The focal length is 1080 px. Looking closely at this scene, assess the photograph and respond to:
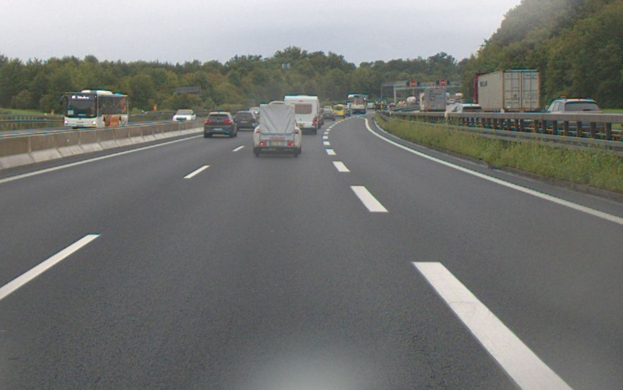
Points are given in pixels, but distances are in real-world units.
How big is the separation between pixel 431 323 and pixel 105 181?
1702 cm

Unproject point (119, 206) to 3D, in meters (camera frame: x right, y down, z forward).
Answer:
(-3.19, 0.18, 17.88)

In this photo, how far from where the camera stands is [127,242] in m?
13.1

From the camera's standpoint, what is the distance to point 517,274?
35.5ft

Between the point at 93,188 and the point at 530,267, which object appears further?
the point at 93,188

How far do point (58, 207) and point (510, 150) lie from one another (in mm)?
17995

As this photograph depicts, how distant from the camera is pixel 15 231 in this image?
46.7ft

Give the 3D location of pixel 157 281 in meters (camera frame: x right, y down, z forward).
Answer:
(-1.43, 0.77, 10.14)

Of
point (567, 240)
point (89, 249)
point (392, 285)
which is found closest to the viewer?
point (392, 285)

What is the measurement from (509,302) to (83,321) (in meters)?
3.49

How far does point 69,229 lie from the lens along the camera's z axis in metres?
14.3

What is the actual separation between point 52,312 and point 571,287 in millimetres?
4605

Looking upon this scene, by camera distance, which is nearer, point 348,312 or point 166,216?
point 348,312

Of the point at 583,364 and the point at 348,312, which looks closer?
the point at 583,364

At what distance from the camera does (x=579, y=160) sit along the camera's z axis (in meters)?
24.0

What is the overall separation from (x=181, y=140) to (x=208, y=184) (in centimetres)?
3417

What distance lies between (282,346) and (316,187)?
1553cm

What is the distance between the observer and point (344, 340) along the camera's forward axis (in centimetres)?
744

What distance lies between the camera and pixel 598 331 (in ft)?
25.7

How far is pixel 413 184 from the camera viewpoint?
24.0m

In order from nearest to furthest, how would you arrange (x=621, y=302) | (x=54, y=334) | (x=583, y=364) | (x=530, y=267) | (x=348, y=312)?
(x=583, y=364)
(x=54, y=334)
(x=348, y=312)
(x=621, y=302)
(x=530, y=267)

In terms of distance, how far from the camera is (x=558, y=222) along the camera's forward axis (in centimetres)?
1567

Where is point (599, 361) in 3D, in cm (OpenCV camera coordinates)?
(183, 100, 695)
